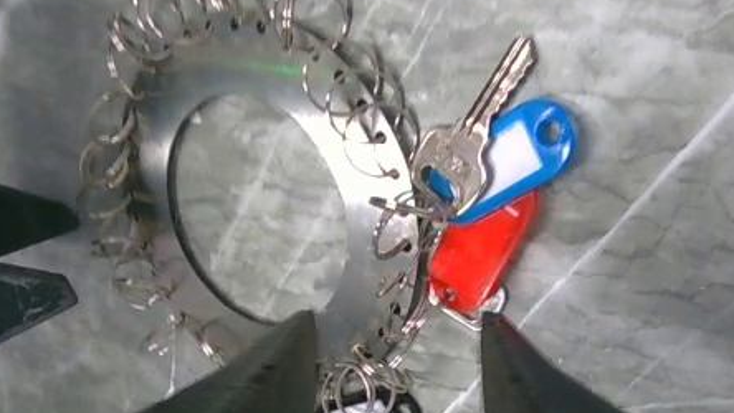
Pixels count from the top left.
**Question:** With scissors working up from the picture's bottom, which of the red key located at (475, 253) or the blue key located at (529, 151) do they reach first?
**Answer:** the red key

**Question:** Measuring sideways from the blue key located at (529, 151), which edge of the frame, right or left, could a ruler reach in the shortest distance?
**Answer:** right

